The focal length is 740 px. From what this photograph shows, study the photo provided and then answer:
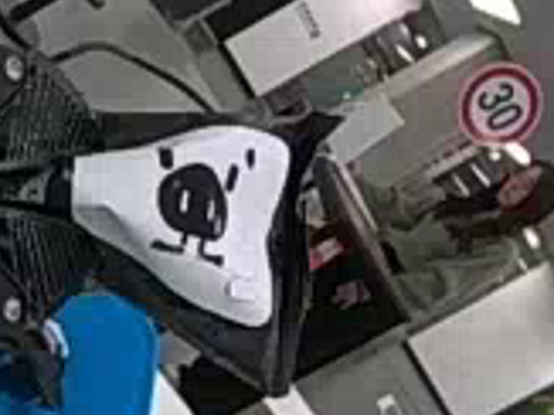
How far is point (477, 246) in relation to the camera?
2520 millimetres

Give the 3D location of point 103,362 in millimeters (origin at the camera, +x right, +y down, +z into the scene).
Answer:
(-143, 128, 631)

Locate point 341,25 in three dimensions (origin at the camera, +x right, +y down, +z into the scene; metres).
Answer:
(0.599, -1.661, 6.655)

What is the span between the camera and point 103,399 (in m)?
0.59

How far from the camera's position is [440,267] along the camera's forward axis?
251.2 centimetres

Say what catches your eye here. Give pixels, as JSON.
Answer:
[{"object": "packet", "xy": [188, 222]}]

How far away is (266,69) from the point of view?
6.80 meters

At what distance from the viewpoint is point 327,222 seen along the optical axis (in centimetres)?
185.6

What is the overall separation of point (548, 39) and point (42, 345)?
4989 mm

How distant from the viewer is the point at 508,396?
748.1 centimetres

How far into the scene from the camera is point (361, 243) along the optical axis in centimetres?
181.9

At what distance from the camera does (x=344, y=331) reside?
2.04 m
